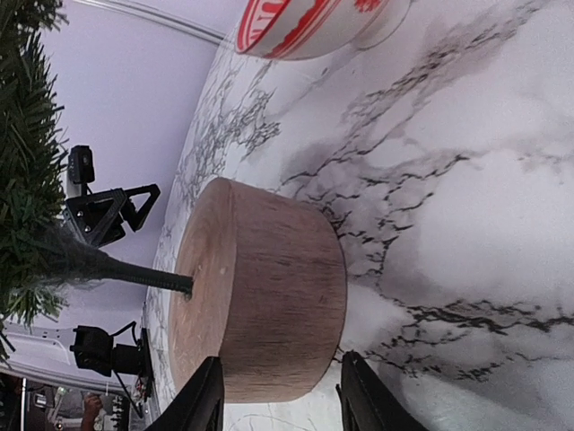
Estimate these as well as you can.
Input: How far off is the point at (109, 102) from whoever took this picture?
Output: It's 0.650 meters away.
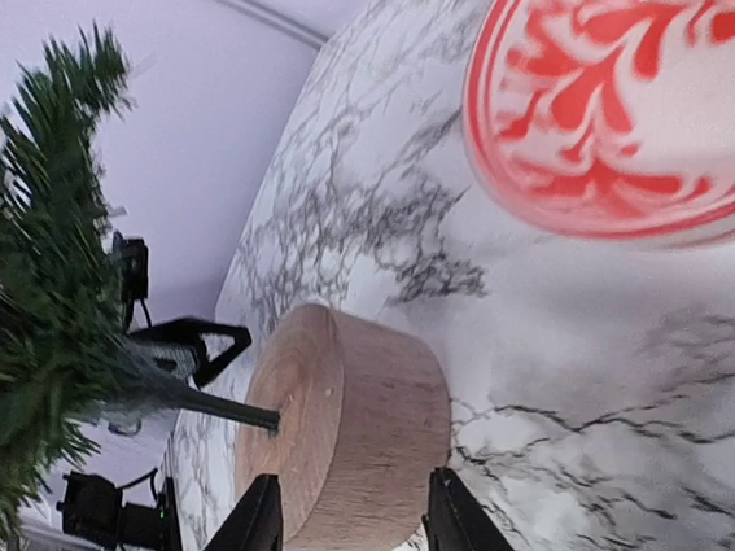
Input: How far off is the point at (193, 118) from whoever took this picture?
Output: It's 0.640 meters away.
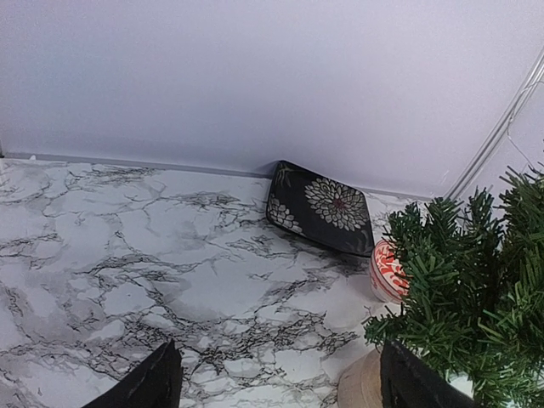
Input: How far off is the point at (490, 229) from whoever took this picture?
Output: It's 0.156 meters away.
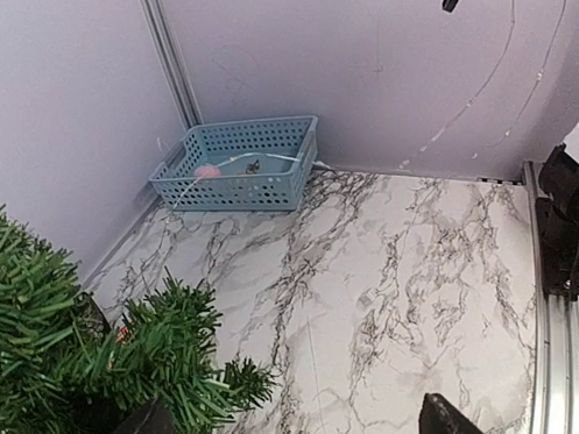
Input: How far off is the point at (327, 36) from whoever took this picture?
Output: It's 0.661 meters away.
